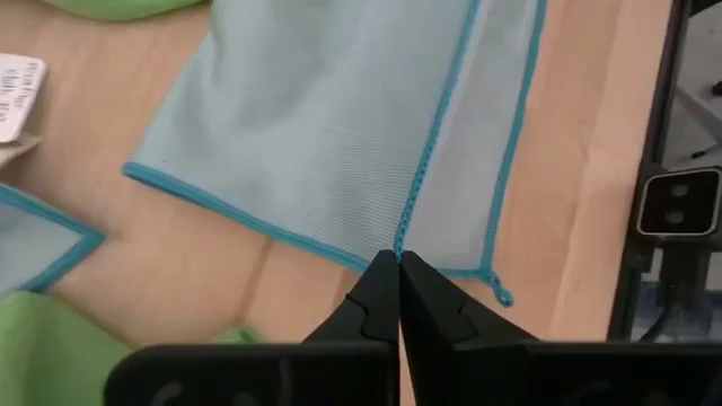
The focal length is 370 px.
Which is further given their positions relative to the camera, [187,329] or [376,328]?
[187,329]

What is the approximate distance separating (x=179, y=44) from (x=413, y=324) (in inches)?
7.94

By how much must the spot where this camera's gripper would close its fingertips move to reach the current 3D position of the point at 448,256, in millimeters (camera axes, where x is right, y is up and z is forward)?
(43, -12, 118)

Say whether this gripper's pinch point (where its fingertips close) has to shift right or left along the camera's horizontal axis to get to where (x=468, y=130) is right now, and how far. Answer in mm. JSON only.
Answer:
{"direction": "right", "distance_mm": 59}

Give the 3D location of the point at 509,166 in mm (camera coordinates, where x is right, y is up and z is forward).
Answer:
(98, 27, 246)

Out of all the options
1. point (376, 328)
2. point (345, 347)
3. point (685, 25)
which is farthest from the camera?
point (685, 25)

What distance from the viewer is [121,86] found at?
192mm

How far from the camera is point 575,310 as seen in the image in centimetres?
24.7

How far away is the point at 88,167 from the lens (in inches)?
7.25

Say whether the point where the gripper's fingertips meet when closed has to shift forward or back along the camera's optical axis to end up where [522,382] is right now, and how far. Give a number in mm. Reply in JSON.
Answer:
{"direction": "back", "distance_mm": 71}

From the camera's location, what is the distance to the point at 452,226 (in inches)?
9.09

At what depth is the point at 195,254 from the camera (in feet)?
0.632

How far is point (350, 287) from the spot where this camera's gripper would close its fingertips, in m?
0.107

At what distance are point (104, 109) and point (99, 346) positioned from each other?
0.118 m

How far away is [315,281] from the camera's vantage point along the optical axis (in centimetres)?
20.6

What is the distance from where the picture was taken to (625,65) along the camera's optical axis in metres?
0.280

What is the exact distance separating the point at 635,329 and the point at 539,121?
0.156 m

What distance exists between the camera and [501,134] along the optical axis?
0.247 metres

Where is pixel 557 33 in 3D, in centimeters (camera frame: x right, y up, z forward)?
(14.3, 12.8, 26.7)

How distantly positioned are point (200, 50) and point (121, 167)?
0.075 m

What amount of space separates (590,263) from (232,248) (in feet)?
0.778

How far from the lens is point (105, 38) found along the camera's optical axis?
0.193 metres

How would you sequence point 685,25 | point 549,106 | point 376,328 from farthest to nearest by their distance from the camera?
point 685,25
point 549,106
point 376,328

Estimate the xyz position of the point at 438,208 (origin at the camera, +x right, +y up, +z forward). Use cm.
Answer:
(4.7, -0.1, 23.0)

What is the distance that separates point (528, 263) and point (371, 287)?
19.6cm

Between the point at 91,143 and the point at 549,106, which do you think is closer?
the point at 91,143
